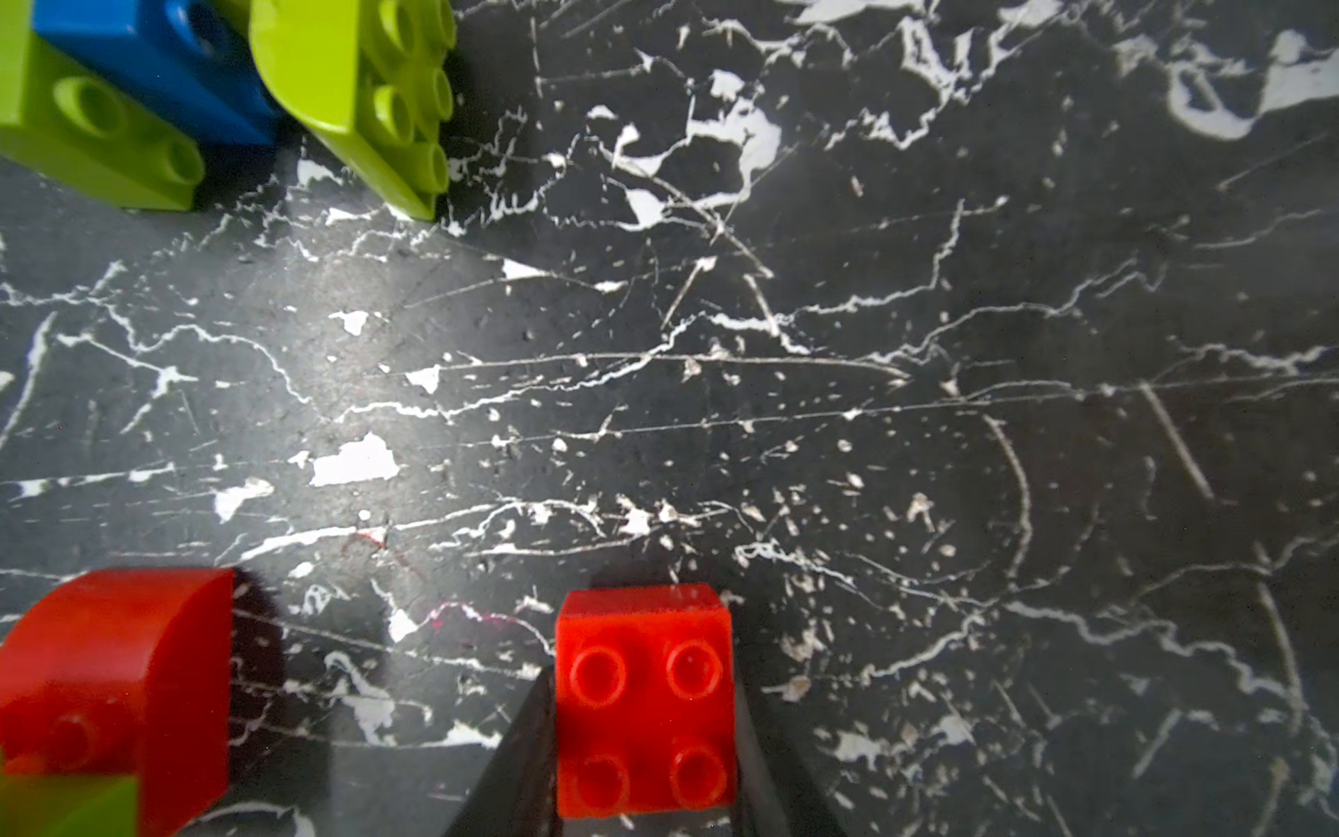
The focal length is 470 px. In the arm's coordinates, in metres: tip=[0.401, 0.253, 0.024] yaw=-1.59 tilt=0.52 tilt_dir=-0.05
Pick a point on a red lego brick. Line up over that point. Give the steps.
Red lego brick: at (646, 699)
Going straight down, the gripper lands at: (653, 693)
Gap right in the image ≈ -0.002 m
Gap up in the image ≈ 0.005 m
Image right, in the arm's axes = (cos(yaw), sin(yaw)) = (cos(-1.59), sin(-1.59)) = (-0.019, -1.000)
Image up, in the arm's axes = (-sin(yaw), cos(yaw)) = (1.000, -0.019)
Move = gap right * image right + gap up * image up = -0.002 * (-0.019, -1.000) + 0.005 * (1.000, -0.019) = (0.005, 0.002) m
Target = tip + move = (0.401, 0.253) + (0.005, 0.002) = (0.406, 0.255) m
Length of the move = sqrt(0.005^2 + 0.002^2) = 0.005 m
Lined up already (within 0.02 m)? 0.005 < 0.02, so yes
